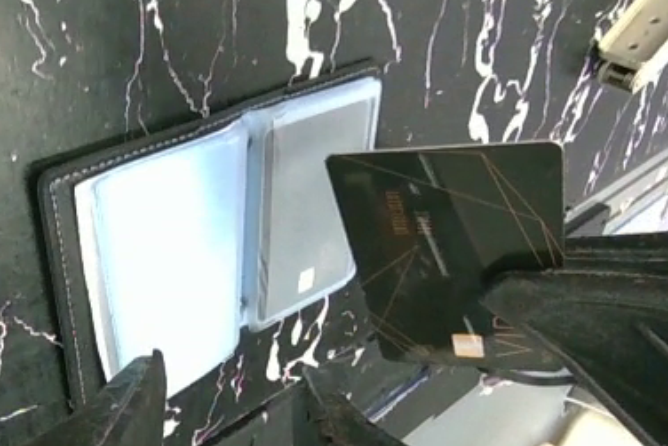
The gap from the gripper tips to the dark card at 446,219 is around 6.9 centimeters.
